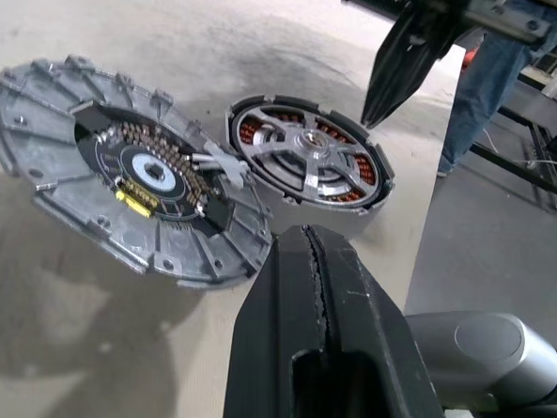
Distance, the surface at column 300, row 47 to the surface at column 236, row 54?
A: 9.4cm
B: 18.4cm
A
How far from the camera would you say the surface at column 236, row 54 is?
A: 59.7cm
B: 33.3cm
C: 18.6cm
B
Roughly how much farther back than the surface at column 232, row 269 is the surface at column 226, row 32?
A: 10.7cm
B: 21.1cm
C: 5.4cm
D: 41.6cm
B
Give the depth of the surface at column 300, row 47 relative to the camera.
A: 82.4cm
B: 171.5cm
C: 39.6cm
C
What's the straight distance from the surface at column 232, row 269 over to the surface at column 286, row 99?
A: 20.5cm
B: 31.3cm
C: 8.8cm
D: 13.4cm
D
